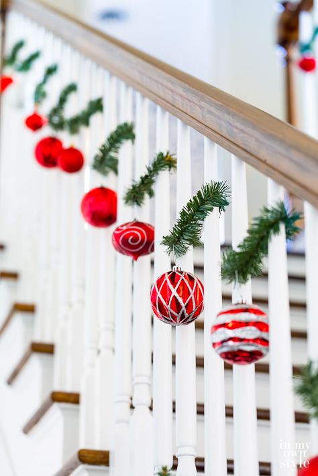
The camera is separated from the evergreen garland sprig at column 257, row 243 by 1.392 metres.
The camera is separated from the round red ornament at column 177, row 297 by 1.518 metres.
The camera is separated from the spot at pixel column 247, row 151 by 1.443 metres.
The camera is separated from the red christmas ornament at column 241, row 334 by 1.357 metres.
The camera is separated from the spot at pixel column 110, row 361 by 1.883 metres.
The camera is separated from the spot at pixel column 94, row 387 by 1.901 metres.
